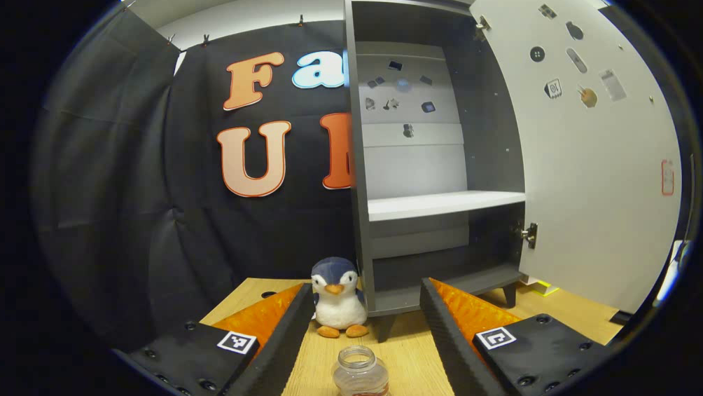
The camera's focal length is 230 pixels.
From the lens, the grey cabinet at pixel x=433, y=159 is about 24 inches away.
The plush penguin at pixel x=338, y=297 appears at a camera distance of 17 inches.
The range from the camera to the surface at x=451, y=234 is 24 inches.
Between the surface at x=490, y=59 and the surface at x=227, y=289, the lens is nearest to the surface at x=490, y=59.
